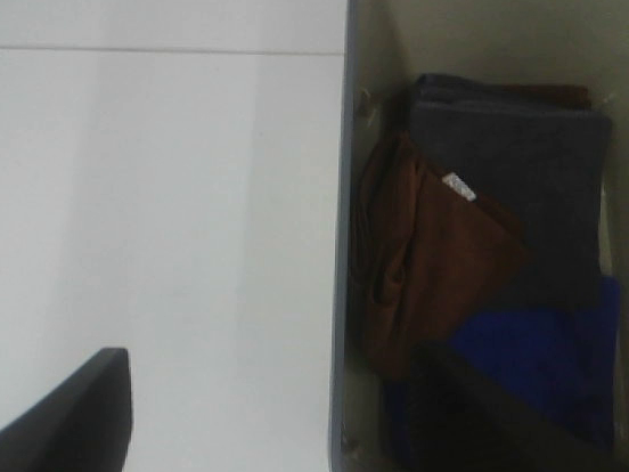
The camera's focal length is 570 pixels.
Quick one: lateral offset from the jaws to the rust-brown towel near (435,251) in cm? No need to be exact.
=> 13 centimeters right
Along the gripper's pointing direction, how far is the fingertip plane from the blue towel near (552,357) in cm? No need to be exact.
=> 27 centimeters
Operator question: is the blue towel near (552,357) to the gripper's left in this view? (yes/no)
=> No
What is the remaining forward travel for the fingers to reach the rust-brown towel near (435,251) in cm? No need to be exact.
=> 28 centimeters
